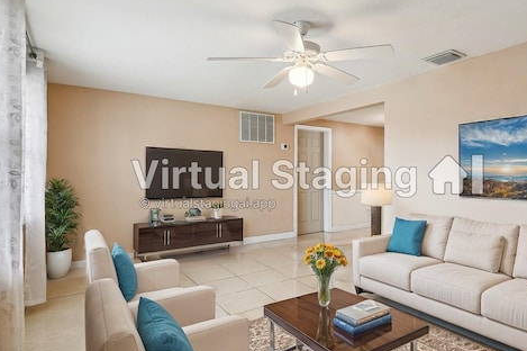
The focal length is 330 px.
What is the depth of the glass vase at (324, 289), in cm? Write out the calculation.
Edge pixels: (324, 275), (324, 307)
Real size ≈ 22.5 cm
Apparent size = 307 - 275 = 32 px
Depth = focal length · real size / apparent size = 330 · 22.5 / 32 = 232.0 cm
